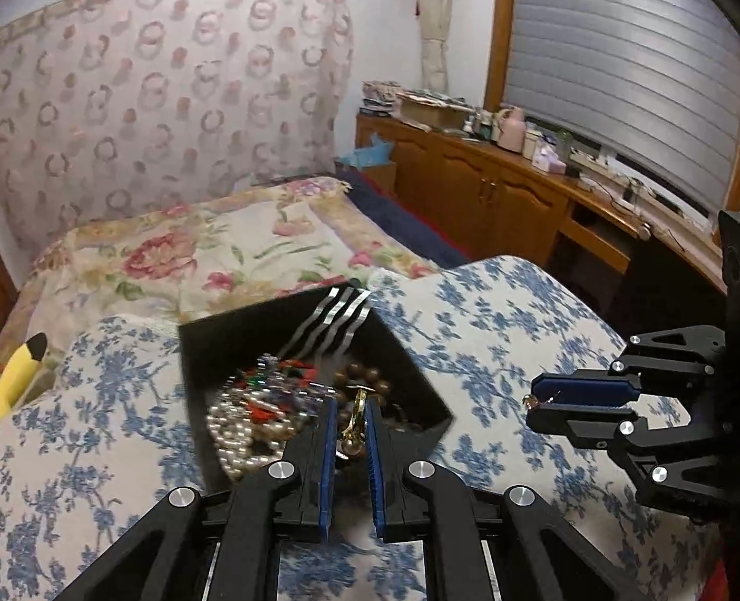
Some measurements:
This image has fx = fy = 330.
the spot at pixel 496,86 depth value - 151 centimeters
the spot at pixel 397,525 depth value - 6 centimeters
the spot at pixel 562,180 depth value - 114 centimeters
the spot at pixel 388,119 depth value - 180 centimeters
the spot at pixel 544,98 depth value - 134 centimeters
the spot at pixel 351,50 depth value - 163 centimeters
